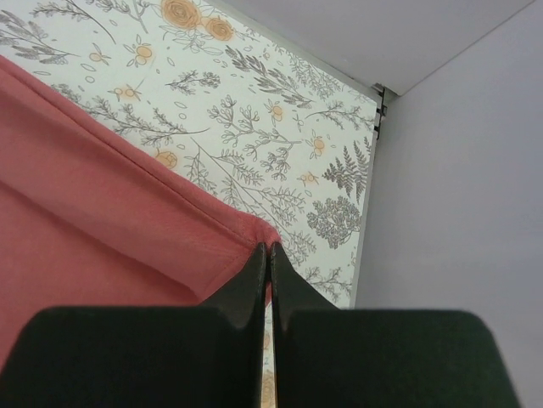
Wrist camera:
Operator: quick q: the surface at (440,270) farther from cam than the surface at (355,53)? Return a boolean.
Robot: false
Operator: quick q: the surface at (523,375) farther from cam than the surface at (501,76)? Return a boolean.
Robot: false
Operator: quick q: the surface at (230,127) farther from cam than the surface at (181,295)? Return a boolean.
Robot: true
Operator: Tell me how far it is between the surface at (501,76) and the surface at (523,375). [cm] No need to be exact. Say it as you would aloud.
Robot: twenty-six centimetres
